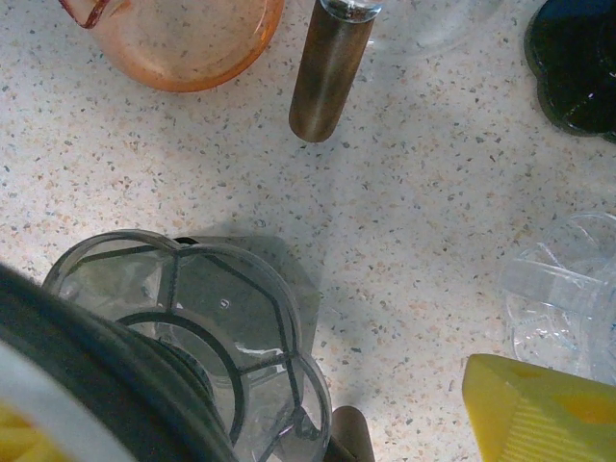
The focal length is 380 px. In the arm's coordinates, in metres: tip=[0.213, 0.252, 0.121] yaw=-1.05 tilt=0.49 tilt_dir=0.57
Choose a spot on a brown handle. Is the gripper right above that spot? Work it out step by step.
Brown handle: pixel (337, 42)
Spot straight below the gripper: (319, 304)
Error right in the image ≈ 0.007 m
Error up in the image ≈ 0.099 m
Image right, in the arm's axes = (cos(yaw), sin(yaw)) = (cos(-1.05), sin(-1.05)) = (0.498, -0.867)
Image up, in the arm's axes = (-sin(yaw), cos(yaw)) = (0.867, 0.498)
Move = error right * image right + error up * image up = 0.007 * (0.498, -0.867) + 0.099 * (0.867, 0.498) = (0.089, 0.043) m
Goal = tip + move = (0.213, 0.252) + (0.089, 0.043) = (0.302, 0.295) m
Distance to move = sqrt(0.089^2 + 0.043^2) = 0.099 m
Lined up (within 0.02 m)? 0.099 >= 0.02, so no
